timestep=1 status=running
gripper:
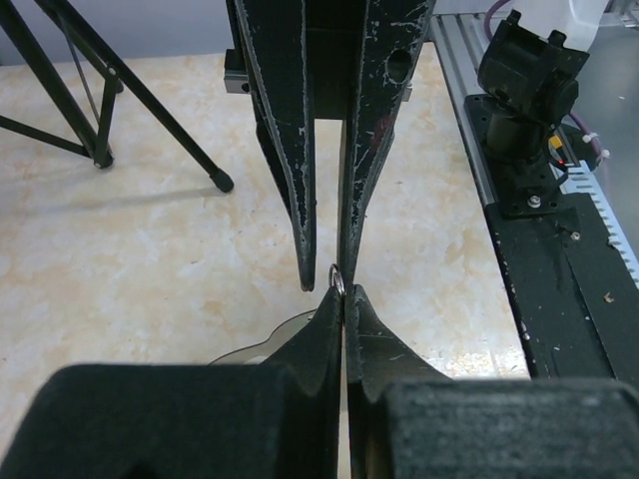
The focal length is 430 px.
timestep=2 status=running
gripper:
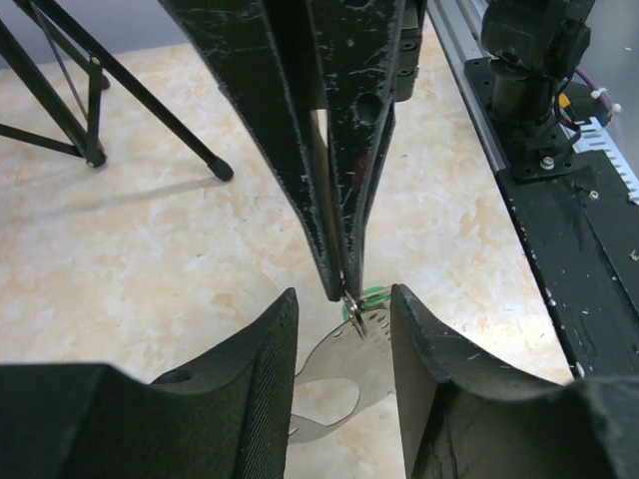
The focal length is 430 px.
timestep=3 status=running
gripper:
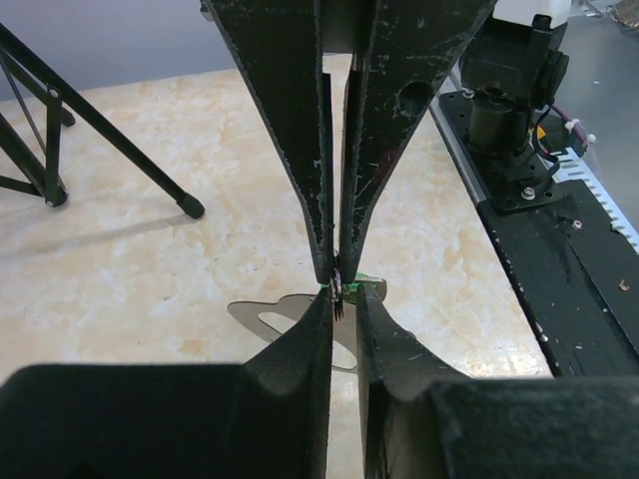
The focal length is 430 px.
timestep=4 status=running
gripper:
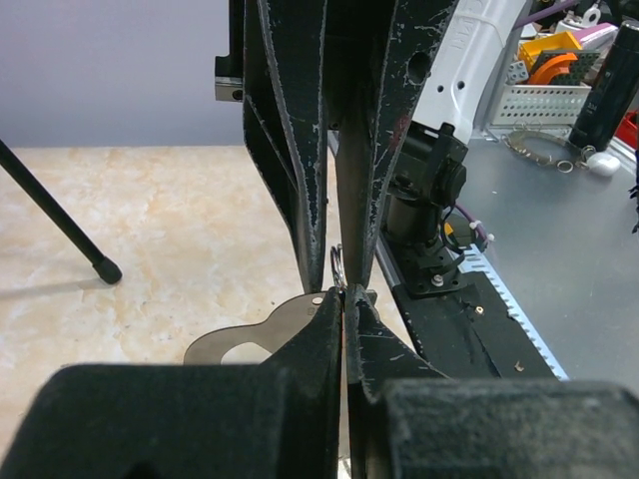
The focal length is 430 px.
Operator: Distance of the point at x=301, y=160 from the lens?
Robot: 5.4 inches.
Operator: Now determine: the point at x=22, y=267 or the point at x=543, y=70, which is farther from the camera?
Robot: The point at x=543, y=70.
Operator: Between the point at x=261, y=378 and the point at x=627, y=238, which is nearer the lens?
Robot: The point at x=261, y=378.
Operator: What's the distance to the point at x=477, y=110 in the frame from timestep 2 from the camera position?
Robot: 19.1 inches.
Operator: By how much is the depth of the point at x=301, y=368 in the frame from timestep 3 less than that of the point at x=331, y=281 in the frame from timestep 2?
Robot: 3.1 inches.
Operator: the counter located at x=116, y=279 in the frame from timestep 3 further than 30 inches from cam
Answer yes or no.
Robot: No.
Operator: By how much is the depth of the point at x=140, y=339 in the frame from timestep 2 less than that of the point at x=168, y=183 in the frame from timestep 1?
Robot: 4.9 inches.
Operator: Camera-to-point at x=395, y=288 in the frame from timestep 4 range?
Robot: 18.2 inches.
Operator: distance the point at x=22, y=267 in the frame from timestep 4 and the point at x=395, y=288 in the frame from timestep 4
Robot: 15.0 inches.
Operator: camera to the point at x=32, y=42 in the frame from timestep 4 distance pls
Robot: 23.4 inches.
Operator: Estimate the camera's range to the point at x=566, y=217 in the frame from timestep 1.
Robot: 16.8 inches.
